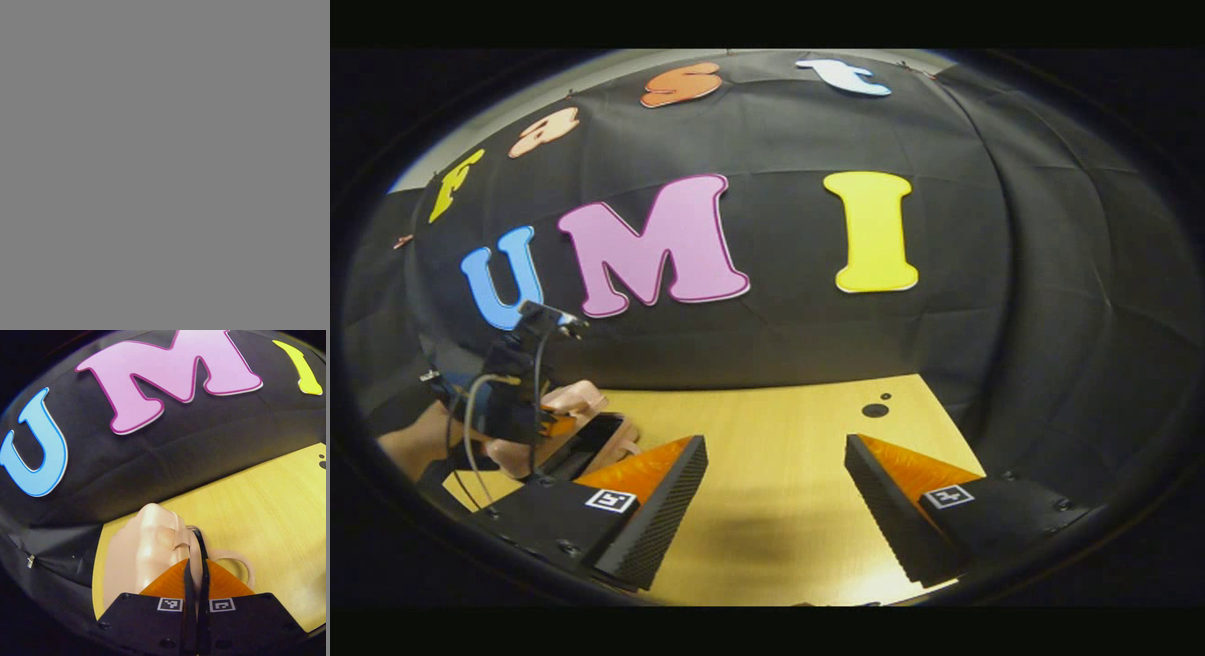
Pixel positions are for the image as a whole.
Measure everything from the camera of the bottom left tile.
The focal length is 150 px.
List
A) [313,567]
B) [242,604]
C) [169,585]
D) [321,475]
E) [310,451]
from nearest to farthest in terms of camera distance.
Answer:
[242,604]
[169,585]
[313,567]
[321,475]
[310,451]

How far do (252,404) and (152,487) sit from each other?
0.40m

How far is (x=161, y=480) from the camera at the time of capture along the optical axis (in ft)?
1.44

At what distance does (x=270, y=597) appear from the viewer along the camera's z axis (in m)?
0.05

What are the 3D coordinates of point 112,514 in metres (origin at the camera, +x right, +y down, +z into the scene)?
(-0.208, 0.096, 0.565)

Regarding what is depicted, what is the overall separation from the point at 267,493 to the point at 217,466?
0.19 meters

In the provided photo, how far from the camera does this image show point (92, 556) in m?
0.73

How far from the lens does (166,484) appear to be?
456 millimetres

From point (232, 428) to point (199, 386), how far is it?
0.510 ft

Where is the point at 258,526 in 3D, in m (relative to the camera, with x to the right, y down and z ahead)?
(0.248, 0.102, 0.319)

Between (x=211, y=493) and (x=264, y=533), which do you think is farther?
(x=211, y=493)

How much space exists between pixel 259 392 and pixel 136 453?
0.36 m

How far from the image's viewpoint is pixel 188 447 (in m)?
0.35

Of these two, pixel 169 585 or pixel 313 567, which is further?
pixel 313 567

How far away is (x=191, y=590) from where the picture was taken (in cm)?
7.9

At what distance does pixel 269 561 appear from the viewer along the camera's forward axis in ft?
0.78

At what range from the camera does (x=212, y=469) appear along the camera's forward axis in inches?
16.63

